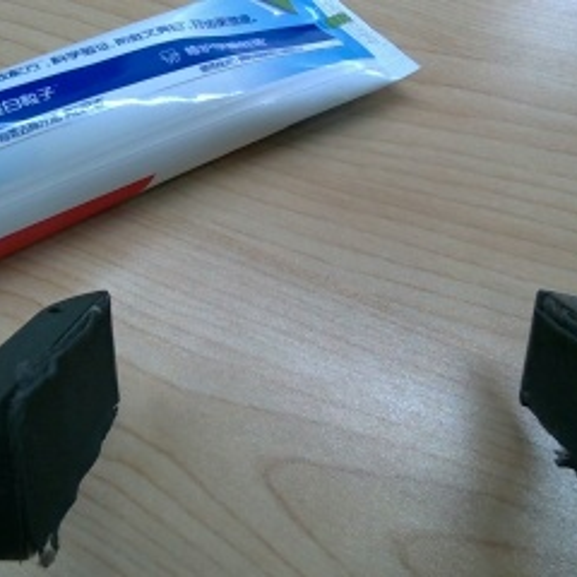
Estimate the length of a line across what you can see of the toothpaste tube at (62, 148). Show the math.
Physical size ≈ 3.9 cm
Endpoints: (24, 61), (92, 215)
Size in pixels = sqrt((92 - 24)^2 + (215 - 61)^2) = 168 px
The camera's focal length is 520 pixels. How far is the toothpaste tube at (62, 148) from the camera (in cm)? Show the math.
Distance from the camera = focal length * physical size / size in pixels = 520 * 3.9 / 168 = 12.1 cm
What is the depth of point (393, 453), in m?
0.106
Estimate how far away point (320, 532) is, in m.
0.101
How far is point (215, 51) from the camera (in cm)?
13.1
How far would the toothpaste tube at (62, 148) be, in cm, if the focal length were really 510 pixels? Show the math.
Distance from the camera = focal length * physical size / size in pixels = 510 * 3.9 / 168 = 11.8 cm
